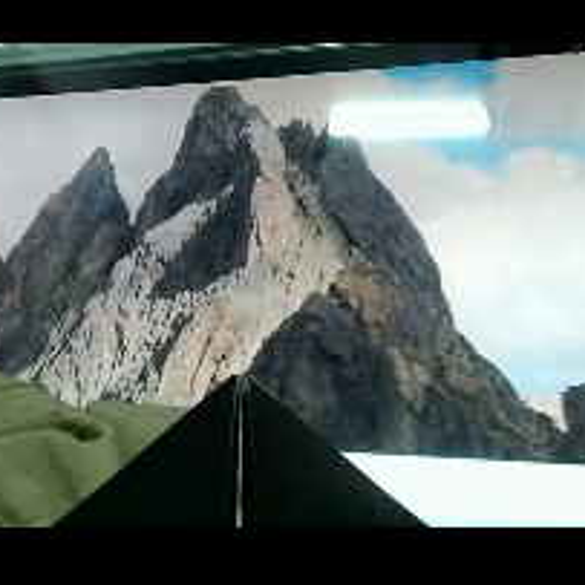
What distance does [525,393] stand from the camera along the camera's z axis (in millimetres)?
574

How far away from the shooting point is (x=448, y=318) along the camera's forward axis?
633 millimetres

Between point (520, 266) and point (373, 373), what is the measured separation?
0.19 meters

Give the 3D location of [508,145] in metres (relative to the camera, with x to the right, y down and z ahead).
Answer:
(0.245, -0.167, 0.786)

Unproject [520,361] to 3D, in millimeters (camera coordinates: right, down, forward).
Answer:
(199, 61, 595)

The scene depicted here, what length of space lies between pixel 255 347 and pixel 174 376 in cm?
8.0

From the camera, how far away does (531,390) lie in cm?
57.5

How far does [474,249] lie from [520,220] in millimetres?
63

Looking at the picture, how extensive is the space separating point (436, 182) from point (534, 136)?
133mm

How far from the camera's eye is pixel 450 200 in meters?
0.74

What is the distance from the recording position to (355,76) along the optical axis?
90.1 cm

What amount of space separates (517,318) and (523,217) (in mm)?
136

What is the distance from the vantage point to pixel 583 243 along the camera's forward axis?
26.77 inches

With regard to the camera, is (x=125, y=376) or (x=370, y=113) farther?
(x=370, y=113)

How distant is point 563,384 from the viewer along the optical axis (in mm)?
576

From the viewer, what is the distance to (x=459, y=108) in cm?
83.8

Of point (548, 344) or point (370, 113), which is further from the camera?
point (370, 113)

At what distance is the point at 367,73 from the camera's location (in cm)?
90.1

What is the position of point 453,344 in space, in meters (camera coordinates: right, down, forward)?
(0.146, 0.047, 0.611)

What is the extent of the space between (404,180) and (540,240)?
162mm
